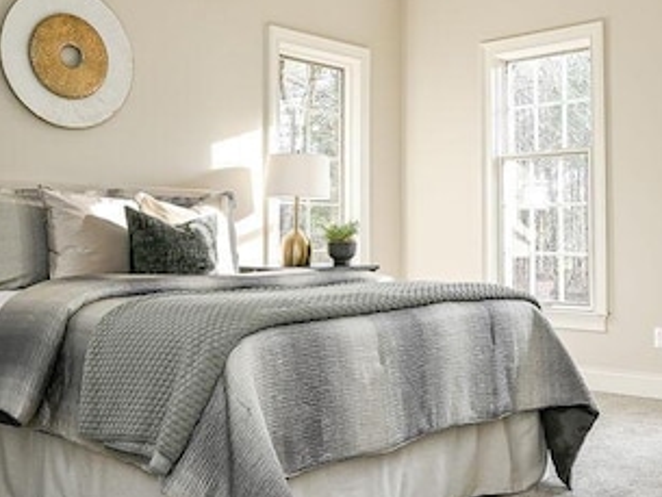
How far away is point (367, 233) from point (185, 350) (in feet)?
12.2

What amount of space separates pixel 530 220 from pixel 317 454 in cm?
360

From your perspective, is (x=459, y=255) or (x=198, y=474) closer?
(x=198, y=474)

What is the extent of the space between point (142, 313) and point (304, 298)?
0.49 m

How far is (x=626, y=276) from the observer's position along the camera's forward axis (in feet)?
16.5

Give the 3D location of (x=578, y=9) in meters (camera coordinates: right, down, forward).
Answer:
(1.53, -1.48, 5.21)

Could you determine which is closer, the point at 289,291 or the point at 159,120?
the point at 289,291

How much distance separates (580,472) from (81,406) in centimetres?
194

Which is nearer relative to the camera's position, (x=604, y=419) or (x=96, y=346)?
(x=96, y=346)

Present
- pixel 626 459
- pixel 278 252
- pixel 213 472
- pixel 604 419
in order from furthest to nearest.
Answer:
pixel 278 252 → pixel 604 419 → pixel 626 459 → pixel 213 472

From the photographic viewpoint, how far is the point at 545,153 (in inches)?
215

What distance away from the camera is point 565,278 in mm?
5421

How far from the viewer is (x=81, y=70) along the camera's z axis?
435 cm

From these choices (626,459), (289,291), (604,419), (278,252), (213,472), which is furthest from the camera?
(278,252)

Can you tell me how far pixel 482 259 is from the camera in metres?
5.72

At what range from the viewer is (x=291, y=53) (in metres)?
5.47

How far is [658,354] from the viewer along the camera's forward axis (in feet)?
16.0

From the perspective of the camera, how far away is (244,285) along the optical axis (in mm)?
3190

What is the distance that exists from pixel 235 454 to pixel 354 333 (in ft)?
1.85

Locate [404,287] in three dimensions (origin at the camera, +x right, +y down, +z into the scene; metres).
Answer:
(0.26, 0.14, 3.02)

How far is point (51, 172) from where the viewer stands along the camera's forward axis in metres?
4.28

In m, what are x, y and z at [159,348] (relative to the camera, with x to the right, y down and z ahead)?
(-0.45, 0.26, 2.32)

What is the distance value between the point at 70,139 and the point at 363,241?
220 cm
